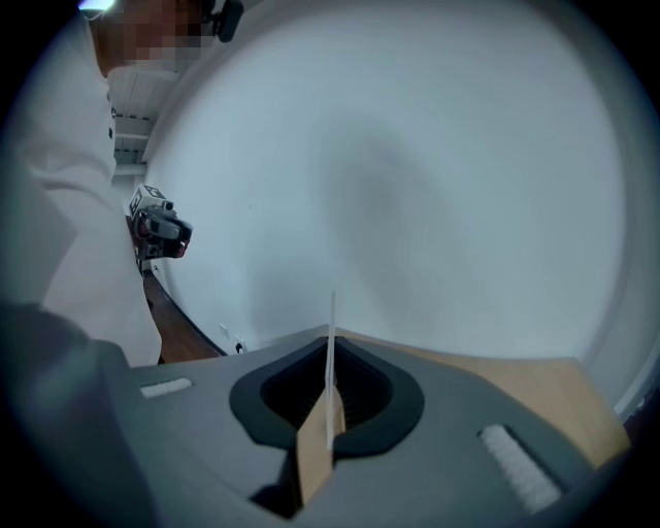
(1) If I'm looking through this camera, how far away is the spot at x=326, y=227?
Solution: It's about 44.3 cm away.
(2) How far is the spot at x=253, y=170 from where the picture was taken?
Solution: Estimated at 50.5 cm.
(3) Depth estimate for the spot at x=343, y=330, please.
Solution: 48.7 cm.
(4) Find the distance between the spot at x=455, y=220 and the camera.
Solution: It's roughly 30.1 cm from the lens.
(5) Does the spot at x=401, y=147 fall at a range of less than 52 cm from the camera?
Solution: Yes
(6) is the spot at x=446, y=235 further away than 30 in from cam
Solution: No
